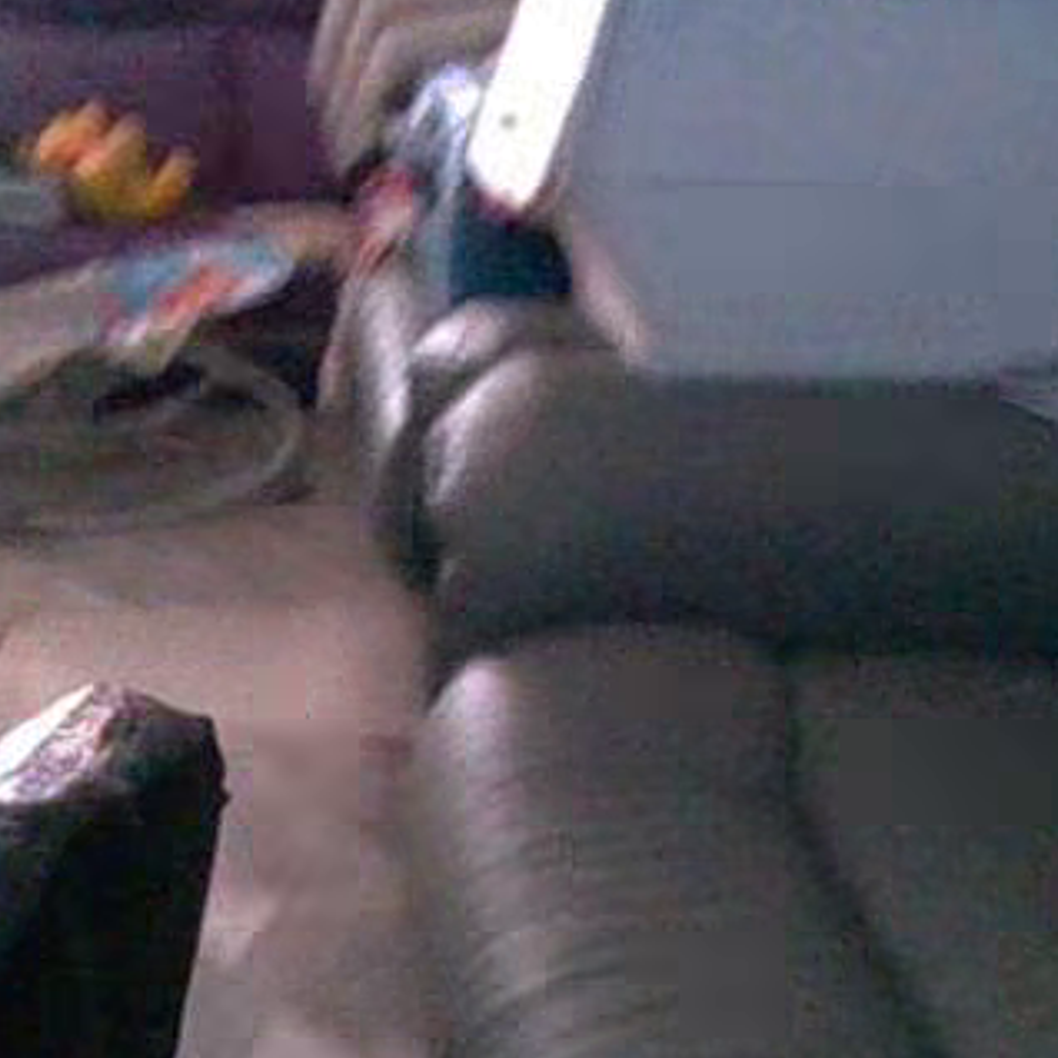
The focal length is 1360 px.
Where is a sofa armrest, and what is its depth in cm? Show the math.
Pixel: (843, 514)
Endpoints: (844, 643), (848, 386)
Apparent size = √((848 − 844)² + (643 − 386)²) = 257 px
Physical size ≈ 17.4 cm
Depth = focal length × physical size ÷ apparent size = 1360 × 17.4 ÷ 257 = 92.1 cm
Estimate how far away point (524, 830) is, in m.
0.702
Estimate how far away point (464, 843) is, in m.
0.715
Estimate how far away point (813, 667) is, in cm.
87.2
